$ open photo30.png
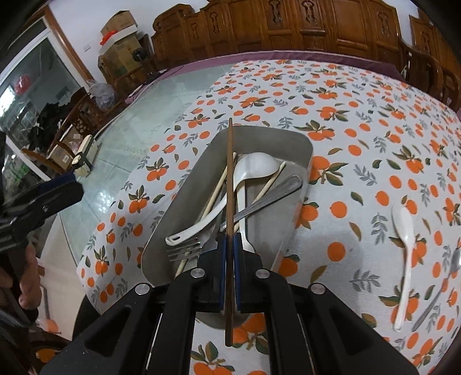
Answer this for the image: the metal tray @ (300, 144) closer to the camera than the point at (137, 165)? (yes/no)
yes

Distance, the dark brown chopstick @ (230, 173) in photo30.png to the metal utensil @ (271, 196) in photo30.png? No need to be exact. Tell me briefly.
It comes to 8 cm.

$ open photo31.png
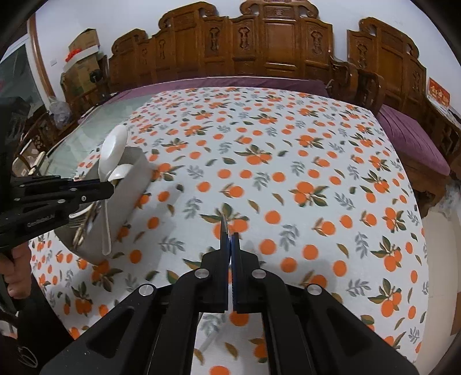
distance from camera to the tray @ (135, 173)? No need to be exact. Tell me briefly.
Estimated at 25 cm.

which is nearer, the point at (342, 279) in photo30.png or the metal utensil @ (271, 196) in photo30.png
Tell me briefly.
That's the point at (342, 279) in photo30.png.

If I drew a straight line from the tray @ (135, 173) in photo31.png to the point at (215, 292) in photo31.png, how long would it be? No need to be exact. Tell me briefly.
My estimate is 25 cm.

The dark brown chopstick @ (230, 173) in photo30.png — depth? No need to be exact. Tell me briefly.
Roughly 15 cm.

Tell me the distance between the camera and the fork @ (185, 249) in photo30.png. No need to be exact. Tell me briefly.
I'd say 19 cm.

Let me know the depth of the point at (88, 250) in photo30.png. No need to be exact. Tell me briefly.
Close to 27 cm.

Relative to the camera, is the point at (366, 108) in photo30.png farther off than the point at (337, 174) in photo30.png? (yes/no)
yes

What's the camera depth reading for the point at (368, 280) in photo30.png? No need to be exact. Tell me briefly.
It's roughly 12 cm from the lens.

